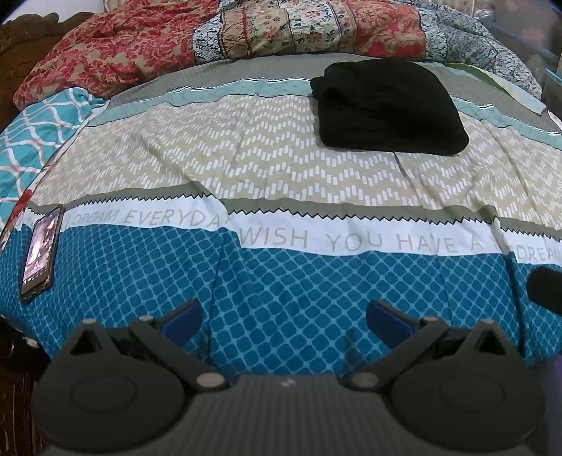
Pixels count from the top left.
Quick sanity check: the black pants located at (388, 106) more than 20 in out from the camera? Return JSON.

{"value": false}

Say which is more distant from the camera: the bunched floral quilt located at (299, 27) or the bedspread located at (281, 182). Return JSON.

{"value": "bunched floral quilt"}

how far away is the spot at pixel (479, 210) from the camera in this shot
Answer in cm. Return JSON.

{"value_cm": 22.6}

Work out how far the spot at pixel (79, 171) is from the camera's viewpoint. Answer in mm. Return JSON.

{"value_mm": 341}

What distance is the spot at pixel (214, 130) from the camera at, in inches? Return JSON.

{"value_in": 13.1}

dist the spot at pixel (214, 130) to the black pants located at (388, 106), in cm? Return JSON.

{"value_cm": 23.4}

